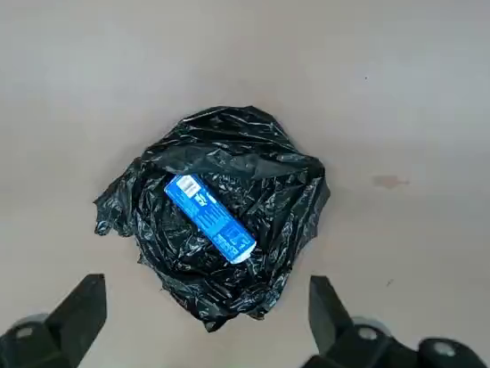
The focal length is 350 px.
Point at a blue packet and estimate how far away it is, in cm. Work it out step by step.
Position in the image: (209, 219)
Edge pixels: (173, 177), (248, 257)
Apparent size = √((248 - 173)² + (257 - 177)²) = 110 px
Actual size ≈ 19.0 cm
Depth = focal length · actual size / apparent size = 350 · 19.0 / 110 = 60.5 cm
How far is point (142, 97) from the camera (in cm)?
60.4
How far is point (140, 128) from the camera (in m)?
0.615
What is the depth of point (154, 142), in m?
0.619
